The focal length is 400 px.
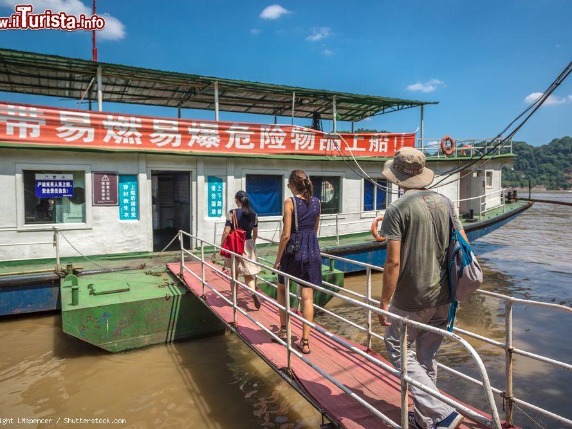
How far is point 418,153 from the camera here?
2614 mm

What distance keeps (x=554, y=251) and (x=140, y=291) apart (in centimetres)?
1508

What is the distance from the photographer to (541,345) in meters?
6.23

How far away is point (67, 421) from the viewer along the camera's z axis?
166 inches

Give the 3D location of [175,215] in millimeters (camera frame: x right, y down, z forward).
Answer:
(-3252, 37, 11957)

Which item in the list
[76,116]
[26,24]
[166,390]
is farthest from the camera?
[26,24]

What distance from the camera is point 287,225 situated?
374 cm

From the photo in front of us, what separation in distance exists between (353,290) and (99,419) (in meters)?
5.97

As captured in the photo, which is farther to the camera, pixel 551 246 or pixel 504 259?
pixel 551 246

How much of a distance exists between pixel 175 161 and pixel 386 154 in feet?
20.0

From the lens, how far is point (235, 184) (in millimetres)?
9372

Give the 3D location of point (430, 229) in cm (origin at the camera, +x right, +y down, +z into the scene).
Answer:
(87, 9, 241)

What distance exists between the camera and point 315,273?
388 cm

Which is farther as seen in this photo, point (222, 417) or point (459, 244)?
point (222, 417)

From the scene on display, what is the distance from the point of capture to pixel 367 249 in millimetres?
9810

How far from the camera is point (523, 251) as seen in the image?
14916mm

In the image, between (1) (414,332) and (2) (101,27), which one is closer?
(1) (414,332)

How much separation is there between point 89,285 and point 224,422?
3135 millimetres

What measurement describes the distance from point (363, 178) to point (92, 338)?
7861mm

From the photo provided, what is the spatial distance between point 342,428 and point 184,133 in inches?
293

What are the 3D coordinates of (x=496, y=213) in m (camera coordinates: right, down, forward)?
(6.93, -0.04, 13.06)

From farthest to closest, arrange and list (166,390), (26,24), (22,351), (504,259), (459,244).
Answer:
(504,259) → (26,24) → (22,351) → (166,390) → (459,244)

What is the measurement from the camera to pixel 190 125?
8829 millimetres
